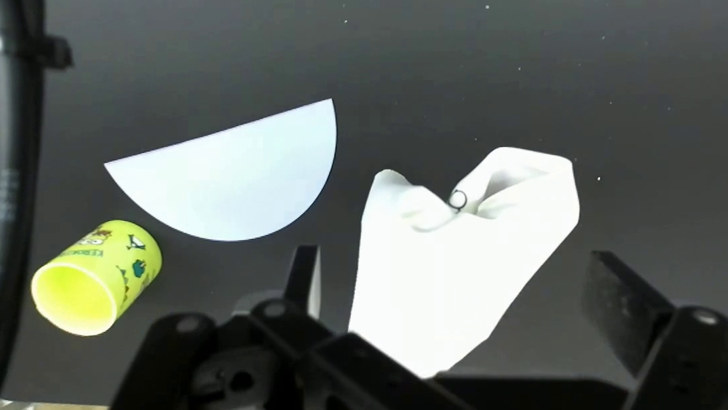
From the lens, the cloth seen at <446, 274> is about 0.23m away.
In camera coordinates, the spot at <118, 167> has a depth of 0.53m.
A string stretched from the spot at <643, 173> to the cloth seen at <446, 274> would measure 0.34m.
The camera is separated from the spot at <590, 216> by 0.49m.
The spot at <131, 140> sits 0.52m from the camera.
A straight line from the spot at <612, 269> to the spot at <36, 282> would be 0.53m long.
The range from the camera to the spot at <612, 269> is 0.14m.
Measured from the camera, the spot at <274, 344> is 0.10m away.
